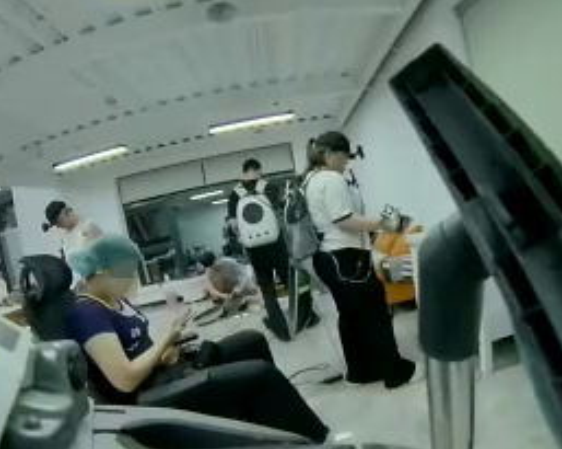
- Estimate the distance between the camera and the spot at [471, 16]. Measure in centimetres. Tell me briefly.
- It's roughly 208 centimeters from the lens.
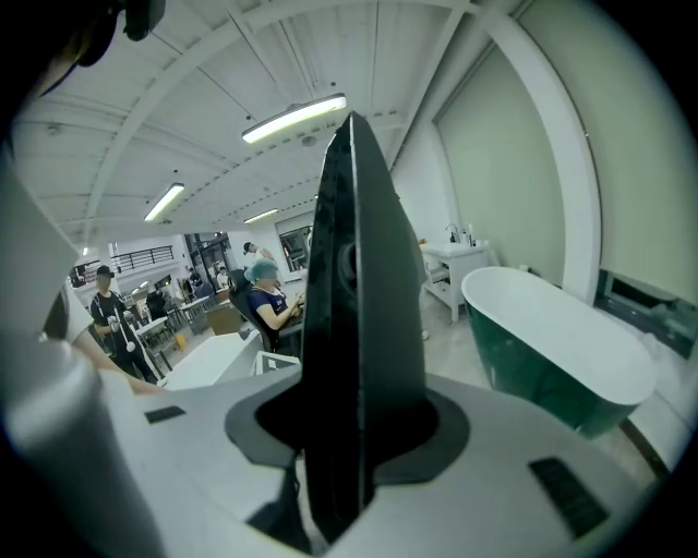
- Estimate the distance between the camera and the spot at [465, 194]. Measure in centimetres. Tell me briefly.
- It's roughly 170 centimeters from the lens.
